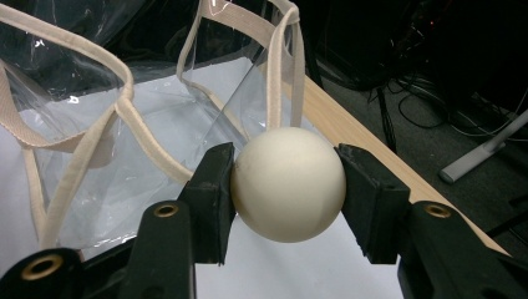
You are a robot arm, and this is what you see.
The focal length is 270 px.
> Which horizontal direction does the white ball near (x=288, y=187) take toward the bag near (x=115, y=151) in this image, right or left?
left
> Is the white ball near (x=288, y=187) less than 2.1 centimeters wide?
no
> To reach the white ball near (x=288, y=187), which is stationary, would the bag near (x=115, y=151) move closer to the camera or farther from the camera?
closer
